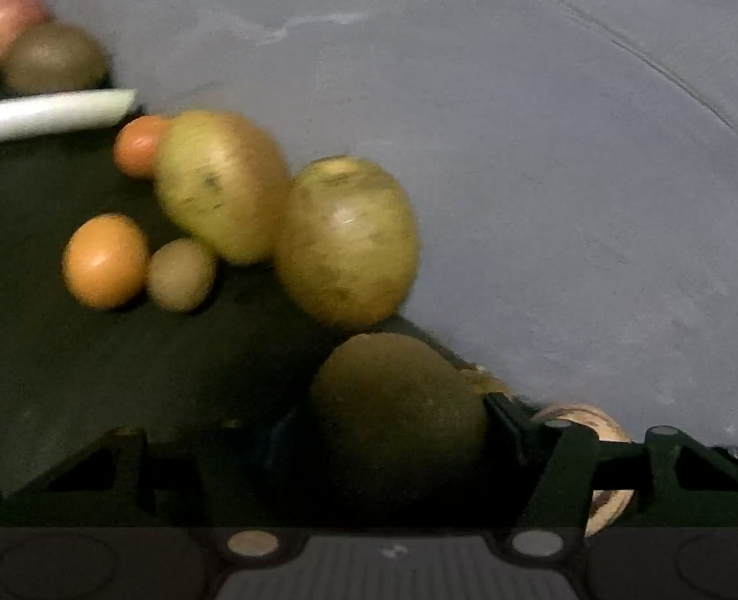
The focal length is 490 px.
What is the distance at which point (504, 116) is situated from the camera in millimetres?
141

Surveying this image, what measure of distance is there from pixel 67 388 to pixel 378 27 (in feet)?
0.55

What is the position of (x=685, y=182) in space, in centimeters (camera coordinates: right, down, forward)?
(9.3, -3.4, 12.0)

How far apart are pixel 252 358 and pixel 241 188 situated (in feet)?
0.21

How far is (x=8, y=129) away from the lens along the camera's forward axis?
192 millimetres

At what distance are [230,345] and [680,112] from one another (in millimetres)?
173

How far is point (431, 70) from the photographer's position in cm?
14.5

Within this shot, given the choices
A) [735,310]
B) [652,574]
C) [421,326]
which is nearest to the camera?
[652,574]

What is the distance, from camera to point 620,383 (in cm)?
17.6

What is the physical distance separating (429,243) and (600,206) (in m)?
0.07

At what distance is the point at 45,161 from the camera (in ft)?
0.67

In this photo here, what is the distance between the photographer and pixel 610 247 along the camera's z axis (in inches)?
5.78

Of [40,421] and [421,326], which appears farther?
[421,326]

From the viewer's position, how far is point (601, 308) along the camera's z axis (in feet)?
0.53

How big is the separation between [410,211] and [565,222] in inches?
2.11

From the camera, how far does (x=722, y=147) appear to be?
0.349 feet

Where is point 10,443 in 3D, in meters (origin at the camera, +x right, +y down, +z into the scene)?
(-0.126, 0.051, 0.132)

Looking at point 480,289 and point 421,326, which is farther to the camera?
point 421,326

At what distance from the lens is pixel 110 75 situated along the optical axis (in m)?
0.24

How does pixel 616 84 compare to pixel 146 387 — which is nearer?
pixel 616 84

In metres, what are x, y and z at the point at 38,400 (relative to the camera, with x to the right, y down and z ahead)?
(-0.120, 0.037, 0.144)

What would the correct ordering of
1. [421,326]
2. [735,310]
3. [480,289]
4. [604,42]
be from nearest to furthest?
[604,42] < [735,310] < [480,289] < [421,326]

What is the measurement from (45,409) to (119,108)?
0.16 meters
